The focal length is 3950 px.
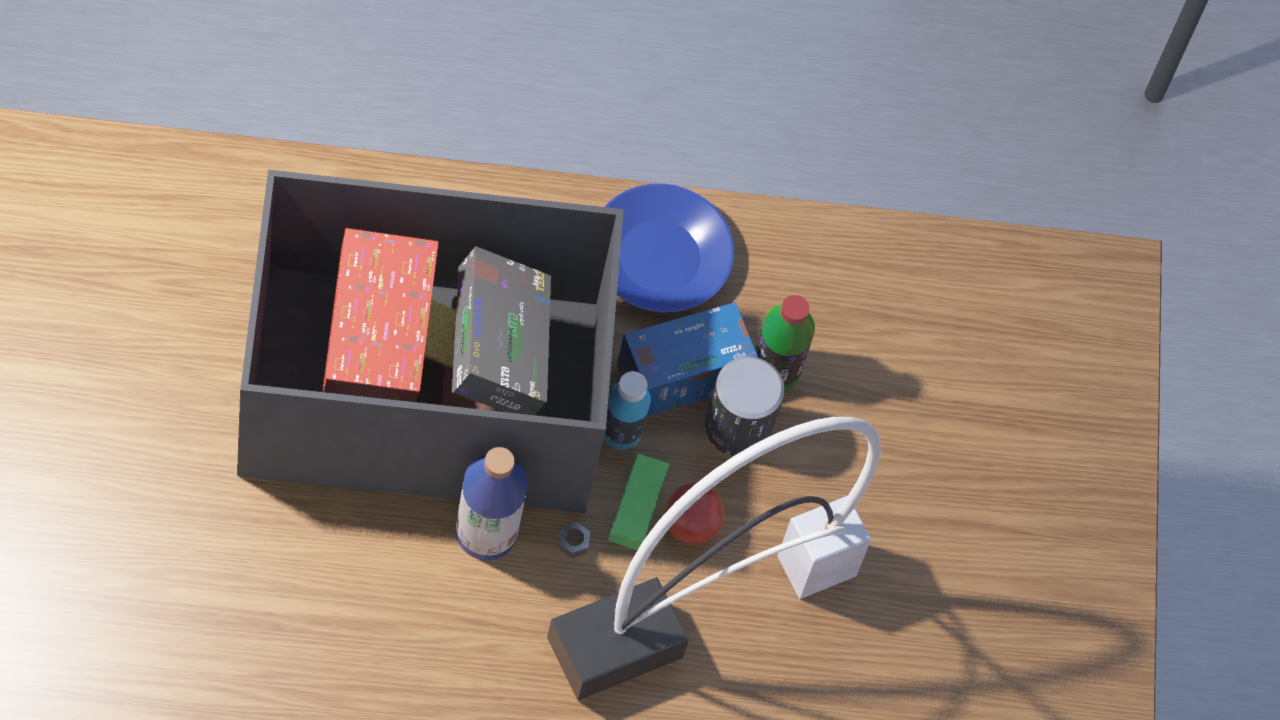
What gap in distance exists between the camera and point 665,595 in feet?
13.811

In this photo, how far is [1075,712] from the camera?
4264 mm

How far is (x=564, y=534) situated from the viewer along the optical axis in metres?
4.271

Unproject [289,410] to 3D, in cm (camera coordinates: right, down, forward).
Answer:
(-36.5, 5.3, 411.7)

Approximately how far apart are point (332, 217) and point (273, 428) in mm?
255

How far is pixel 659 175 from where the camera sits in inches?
216.37

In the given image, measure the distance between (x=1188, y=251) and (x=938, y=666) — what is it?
142.5 cm

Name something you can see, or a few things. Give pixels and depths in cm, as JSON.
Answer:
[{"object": "box", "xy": [685, 355], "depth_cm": 431.1}, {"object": "block", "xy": [638, 501], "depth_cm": 428.8}]

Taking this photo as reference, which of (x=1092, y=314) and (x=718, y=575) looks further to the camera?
(x=1092, y=314)

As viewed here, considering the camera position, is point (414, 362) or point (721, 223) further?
point (721, 223)

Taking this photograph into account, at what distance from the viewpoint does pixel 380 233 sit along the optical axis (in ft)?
13.789

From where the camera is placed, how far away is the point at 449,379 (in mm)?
4292

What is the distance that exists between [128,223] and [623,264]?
1.815ft

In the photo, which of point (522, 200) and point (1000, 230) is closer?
point (522, 200)

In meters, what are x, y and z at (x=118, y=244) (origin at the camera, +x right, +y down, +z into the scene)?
(-0.578, -0.128, 4.382)

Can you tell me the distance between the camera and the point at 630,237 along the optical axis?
175.19 inches

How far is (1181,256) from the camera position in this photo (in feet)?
18.142

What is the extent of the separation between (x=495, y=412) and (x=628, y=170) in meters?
1.436
